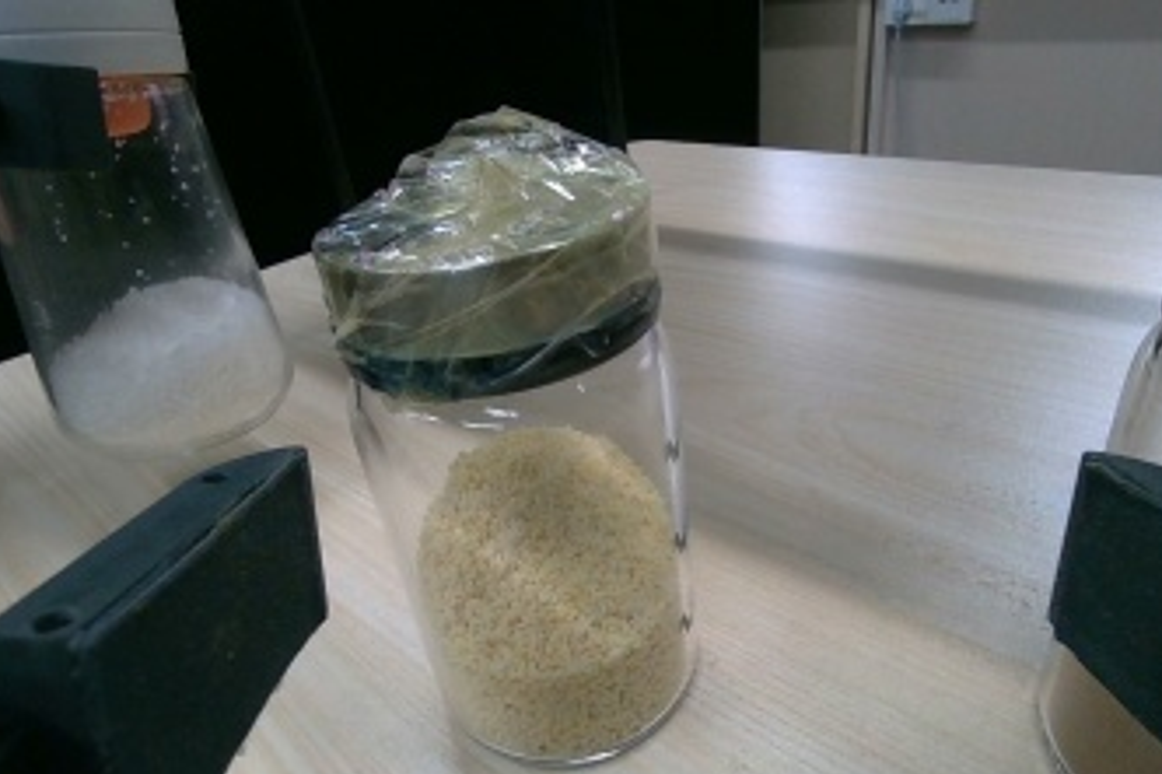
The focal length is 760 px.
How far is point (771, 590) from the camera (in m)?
0.195
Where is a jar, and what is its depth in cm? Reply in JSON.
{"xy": [491, 281], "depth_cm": 10.4}
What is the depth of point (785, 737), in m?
0.159
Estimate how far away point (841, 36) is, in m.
1.623
